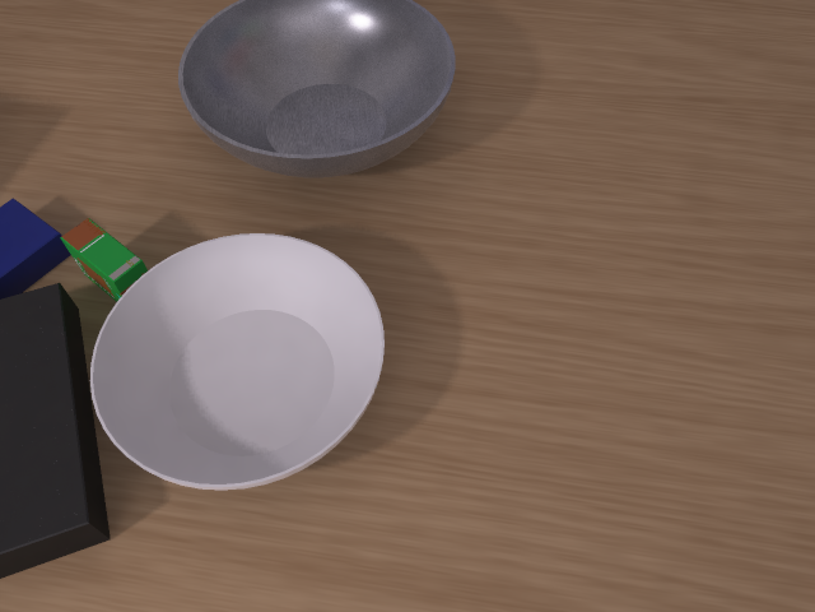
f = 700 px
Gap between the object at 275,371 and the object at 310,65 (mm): 49
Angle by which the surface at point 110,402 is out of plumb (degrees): 27
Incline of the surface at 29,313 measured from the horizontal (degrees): 0
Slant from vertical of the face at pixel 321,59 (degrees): 52
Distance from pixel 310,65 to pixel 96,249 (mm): 240
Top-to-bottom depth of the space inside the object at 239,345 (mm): 38
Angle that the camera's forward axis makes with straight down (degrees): 34
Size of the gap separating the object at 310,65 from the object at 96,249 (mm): 90
